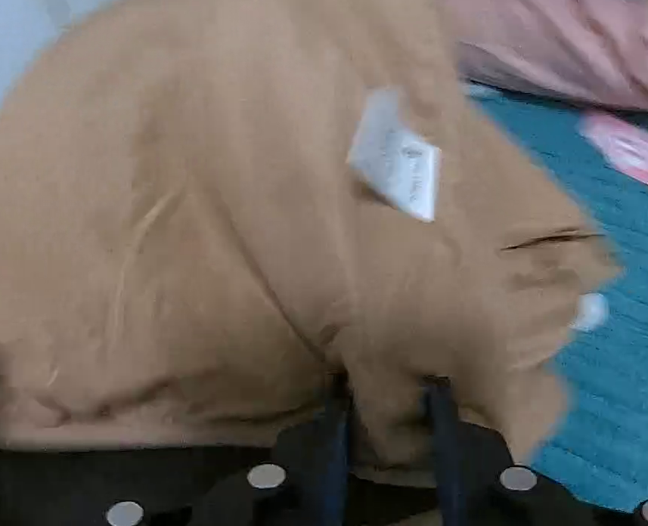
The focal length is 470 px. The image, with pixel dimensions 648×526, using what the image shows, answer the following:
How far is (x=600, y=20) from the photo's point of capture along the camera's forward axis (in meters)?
0.252

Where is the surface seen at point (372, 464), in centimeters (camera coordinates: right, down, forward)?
(1.2, 5.3, 11.5)

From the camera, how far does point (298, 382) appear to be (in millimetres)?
130

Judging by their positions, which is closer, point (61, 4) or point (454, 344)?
point (454, 344)

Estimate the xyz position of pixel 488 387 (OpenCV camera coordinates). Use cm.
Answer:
(4.3, 3.3, 11.6)

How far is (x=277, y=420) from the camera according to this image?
13.6 cm

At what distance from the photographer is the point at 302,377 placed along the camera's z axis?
0.130 m

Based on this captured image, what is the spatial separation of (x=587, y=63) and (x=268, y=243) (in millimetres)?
277

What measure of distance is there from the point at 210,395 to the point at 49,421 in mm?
69

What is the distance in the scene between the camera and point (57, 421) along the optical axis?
14.3 centimetres

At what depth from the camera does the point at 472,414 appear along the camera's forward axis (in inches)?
4.62

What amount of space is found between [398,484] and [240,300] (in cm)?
6.7

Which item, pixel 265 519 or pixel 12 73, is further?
pixel 12 73

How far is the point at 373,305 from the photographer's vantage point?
4.73 inches

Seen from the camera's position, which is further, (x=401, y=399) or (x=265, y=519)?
(x=401, y=399)

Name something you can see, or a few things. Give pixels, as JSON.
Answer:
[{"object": "white care label", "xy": [398, 157]}]

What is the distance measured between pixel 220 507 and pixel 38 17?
2.042 ft

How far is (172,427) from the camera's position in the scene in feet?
0.453
